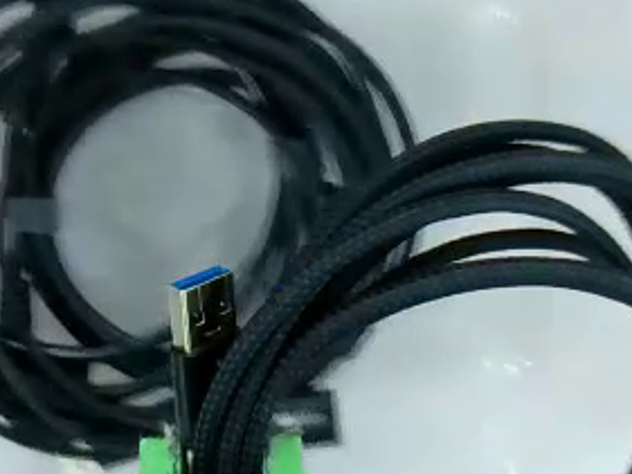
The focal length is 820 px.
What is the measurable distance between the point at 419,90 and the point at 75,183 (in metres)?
0.145

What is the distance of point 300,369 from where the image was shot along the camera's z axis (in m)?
0.138

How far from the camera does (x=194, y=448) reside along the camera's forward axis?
0.448 feet

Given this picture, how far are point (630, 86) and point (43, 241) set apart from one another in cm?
21.7

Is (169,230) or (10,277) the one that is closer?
(10,277)

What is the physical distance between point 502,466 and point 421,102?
0.168 m

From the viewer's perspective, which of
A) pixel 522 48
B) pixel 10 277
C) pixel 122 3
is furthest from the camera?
pixel 522 48

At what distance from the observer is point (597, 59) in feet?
0.959

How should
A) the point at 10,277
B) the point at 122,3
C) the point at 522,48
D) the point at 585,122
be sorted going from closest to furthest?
the point at 122,3 → the point at 10,277 → the point at 585,122 → the point at 522,48

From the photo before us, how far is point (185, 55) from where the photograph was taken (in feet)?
0.947

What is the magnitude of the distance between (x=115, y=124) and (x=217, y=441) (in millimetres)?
199

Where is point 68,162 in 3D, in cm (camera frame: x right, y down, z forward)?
(-9.5, -2.9, 30.5)

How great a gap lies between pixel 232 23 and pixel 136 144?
0.288ft

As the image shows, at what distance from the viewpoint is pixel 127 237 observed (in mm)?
312

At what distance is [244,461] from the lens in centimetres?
13.7

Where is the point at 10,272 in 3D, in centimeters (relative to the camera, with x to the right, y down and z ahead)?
(-10.9, 1.3, 27.8)

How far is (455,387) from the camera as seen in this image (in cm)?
35.2

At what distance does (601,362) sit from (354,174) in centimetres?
15.6

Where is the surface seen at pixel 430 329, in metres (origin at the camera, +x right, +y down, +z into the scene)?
(0.049, 0.039, 0.343)

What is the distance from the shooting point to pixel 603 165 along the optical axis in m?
0.147

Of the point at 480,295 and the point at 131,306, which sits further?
the point at 480,295

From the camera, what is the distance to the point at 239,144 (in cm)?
32.0
